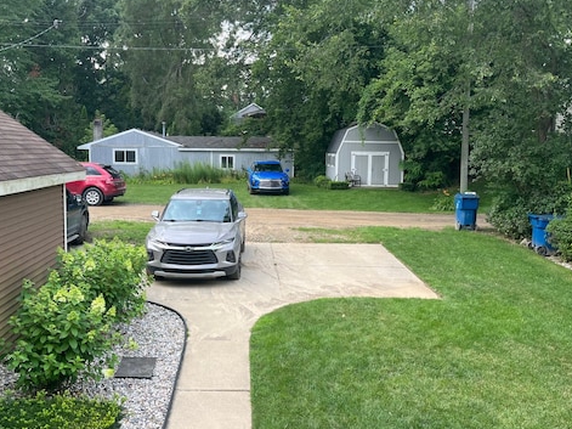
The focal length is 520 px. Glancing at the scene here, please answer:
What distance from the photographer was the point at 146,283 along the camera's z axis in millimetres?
6582

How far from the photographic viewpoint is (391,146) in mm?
28615

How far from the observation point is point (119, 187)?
19127 millimetres

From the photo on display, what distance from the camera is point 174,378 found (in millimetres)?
5327

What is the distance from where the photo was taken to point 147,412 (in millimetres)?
4596

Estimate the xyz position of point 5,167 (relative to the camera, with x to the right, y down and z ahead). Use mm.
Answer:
(-3103, -524, 5543)

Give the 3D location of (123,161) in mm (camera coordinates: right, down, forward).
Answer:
(-10071, -3309, 31362)

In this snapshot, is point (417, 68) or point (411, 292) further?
point (417, 68)

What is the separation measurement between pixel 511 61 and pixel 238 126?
2154 centimetres

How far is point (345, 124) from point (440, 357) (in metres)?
25.3

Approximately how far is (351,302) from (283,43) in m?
20.2

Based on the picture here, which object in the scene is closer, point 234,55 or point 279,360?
point 279,360

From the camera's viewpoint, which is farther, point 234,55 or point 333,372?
point 234,55

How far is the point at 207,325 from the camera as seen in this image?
22.8 feet

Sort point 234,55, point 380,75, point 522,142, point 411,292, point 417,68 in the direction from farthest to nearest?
point 234,55, point 380,75, point 417,68, point 522,142, point 411,292

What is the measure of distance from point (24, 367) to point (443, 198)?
789 inches

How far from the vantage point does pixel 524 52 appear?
1321cm

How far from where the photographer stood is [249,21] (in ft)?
100

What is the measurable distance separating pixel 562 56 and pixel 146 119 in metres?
36.4

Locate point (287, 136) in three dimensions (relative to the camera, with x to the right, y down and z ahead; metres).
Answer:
(0.05, -4.50, 29.76)

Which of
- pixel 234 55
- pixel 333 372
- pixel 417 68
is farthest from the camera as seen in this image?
pixel 234 55

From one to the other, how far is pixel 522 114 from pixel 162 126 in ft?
113

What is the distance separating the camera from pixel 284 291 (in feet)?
28.5
